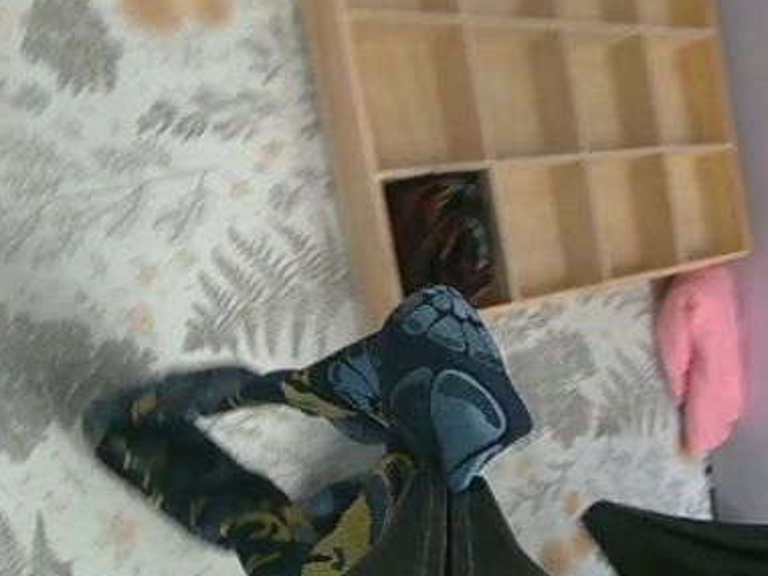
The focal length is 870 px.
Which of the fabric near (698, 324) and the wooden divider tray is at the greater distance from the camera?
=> Looks like the fabric.
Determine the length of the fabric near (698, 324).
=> Approximately 193 millimeters.
